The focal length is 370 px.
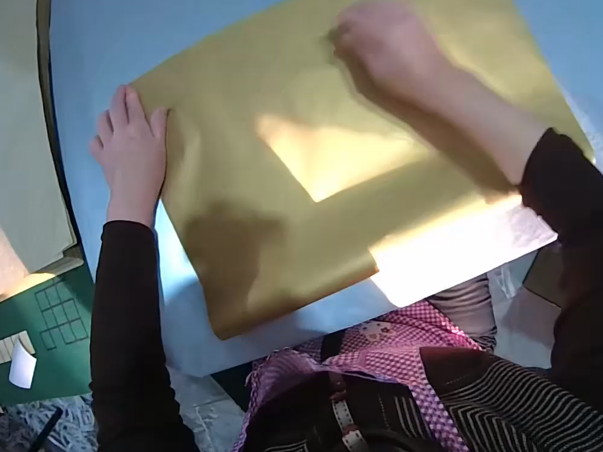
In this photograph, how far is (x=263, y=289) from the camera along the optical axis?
15.62 inches

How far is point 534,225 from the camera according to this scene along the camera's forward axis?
0.390m

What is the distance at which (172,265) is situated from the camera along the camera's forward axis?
431 millimetres

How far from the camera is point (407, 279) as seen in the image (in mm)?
403

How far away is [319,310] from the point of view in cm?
42.0

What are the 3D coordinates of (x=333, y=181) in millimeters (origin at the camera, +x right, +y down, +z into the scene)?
(34, -48, 402)

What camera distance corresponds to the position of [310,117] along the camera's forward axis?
0.398 metres

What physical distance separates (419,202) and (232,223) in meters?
0.207

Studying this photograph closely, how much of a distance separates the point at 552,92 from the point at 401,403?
1.284 ft

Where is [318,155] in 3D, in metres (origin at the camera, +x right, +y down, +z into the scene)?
(0.018, -0.076, 0.402)

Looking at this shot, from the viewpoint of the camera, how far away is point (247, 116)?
403 mm

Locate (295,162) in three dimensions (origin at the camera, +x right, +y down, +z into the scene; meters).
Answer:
(-0.007, -0.069, 0.404)

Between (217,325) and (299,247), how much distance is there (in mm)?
128

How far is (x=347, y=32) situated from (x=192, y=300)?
0.342 m

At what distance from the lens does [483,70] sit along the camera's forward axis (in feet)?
1.178

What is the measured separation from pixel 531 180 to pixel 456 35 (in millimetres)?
202

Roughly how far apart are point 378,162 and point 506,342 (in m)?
0.868

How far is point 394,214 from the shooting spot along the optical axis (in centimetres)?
39.4
